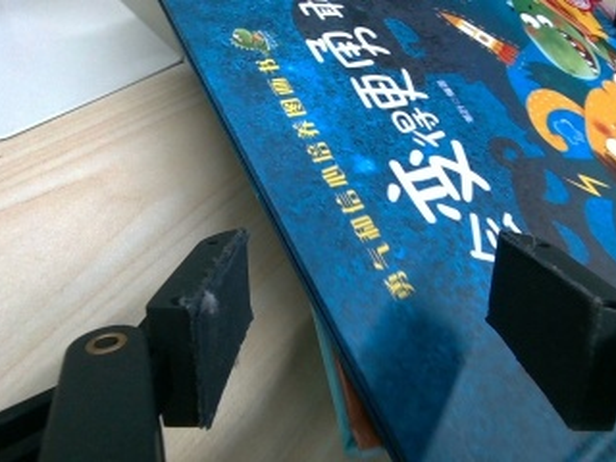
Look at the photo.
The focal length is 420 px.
Prompt: point [212, 201] vs point [468, 54], which is further away
(a) point [468, 54]
(b) point [212, 201]
Response: a

Prompt: Distance, point [178, 245] to point [370, 320]?
(a) 8.3 centimeters
(b) 4.7 centimeters
(c) 2.7 centimeters
Response: a

Prompt: Do you think point [72, 27] or point [370, 320] is closer to the camera?
(a) point [370, 320]
(b) point [72, 27]
Response: a

Prompt: Range to point [341, 87]?
(a) 74.0 centimeters
(b) 26.7 centimeters
(c) 44.5 centimeters
(d) 16.1 centimeters
Response: d

Prompt: Point [93, 52] is how far from the camera?
(a) 17.7 centimeters
(b) 8.9 centimeters
Response: a

Prompt: From the camera, how far is point [178, 245]?
(a) 25.1 centimeters
(b) 14.9 centimeters
Response: b

